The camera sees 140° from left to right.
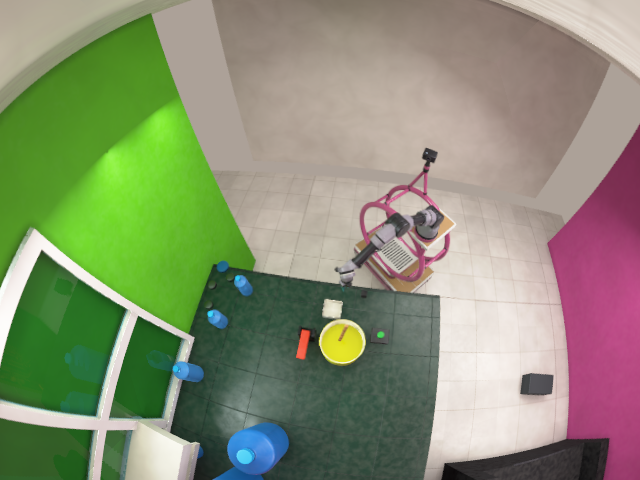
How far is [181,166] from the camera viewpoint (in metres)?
1.43

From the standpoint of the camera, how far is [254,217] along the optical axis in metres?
3.28

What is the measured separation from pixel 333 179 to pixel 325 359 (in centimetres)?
258.6

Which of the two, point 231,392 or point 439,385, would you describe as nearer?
point 231,392

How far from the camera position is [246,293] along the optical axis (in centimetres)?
179.2

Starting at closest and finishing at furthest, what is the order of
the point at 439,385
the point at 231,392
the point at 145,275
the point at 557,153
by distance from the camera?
the point at 145,275
the point at 231,392
the point at 439,385
the point at 557,153

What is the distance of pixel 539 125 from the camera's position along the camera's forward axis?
229.0cm

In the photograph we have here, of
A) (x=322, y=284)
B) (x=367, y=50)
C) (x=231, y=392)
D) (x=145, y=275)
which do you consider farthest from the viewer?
(x=367, y=50)

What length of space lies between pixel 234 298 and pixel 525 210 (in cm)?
410.8

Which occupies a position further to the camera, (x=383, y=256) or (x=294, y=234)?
(x=294, y=234)

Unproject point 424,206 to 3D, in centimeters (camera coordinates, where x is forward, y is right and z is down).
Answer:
(324.4, 137.7, -44.2)

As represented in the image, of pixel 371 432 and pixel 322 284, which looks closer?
pixel 371 432

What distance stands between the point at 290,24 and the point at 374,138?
5.852 ft

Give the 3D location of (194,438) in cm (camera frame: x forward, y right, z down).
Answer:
(125.3, -83.9, 132.8)

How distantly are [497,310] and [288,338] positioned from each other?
2.34m

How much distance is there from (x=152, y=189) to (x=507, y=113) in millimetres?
3627

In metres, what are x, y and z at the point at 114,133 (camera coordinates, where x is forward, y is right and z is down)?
(0.865, -0.938, -0.486)

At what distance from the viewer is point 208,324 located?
1.72 m

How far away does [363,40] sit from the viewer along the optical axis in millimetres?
2138

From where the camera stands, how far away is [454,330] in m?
2.35

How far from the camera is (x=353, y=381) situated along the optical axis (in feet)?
4.83

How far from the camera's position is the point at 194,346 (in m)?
1.62

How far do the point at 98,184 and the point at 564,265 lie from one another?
448.9 centimetres
